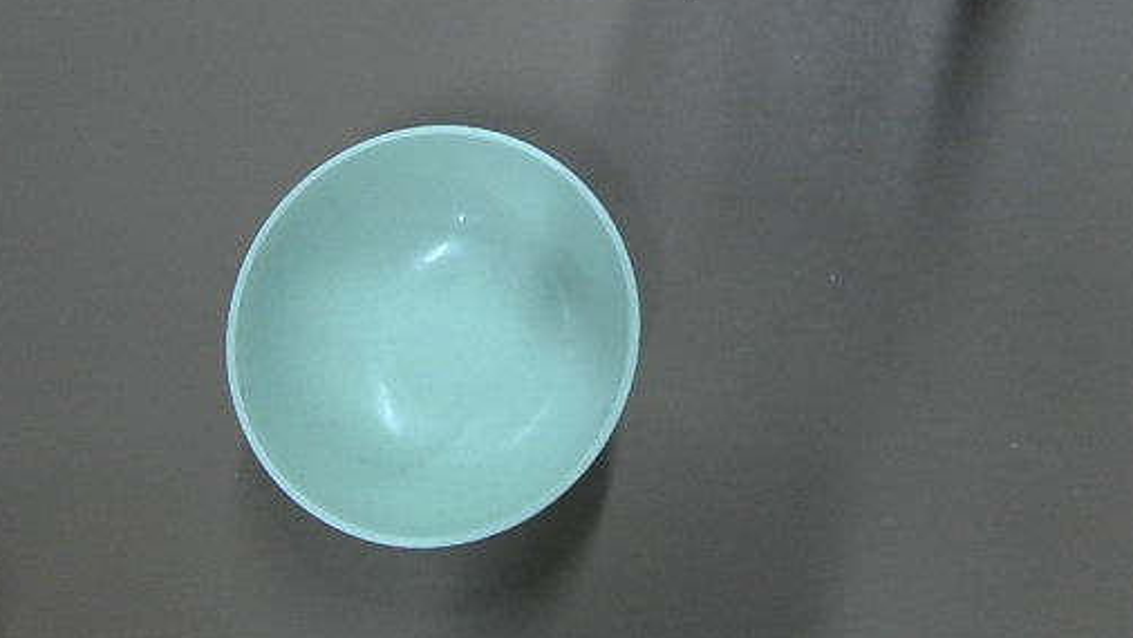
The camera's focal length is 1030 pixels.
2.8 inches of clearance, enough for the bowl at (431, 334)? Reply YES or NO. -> NO
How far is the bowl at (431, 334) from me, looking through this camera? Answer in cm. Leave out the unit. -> 38
